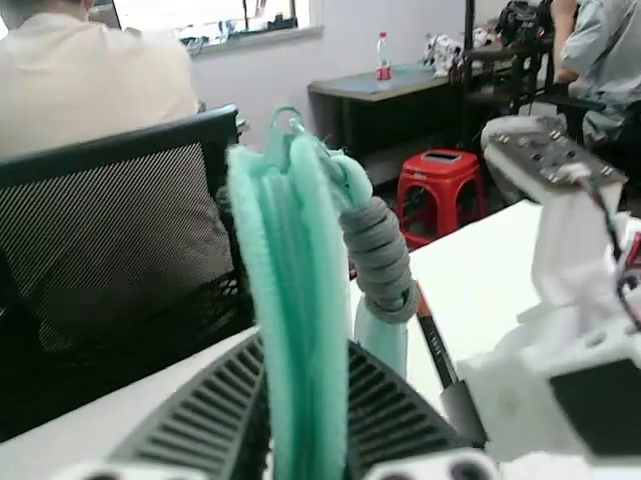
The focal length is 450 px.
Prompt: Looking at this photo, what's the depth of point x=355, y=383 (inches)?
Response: 4.0

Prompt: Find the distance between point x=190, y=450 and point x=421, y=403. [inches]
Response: 1.8

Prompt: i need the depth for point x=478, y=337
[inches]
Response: 19.1

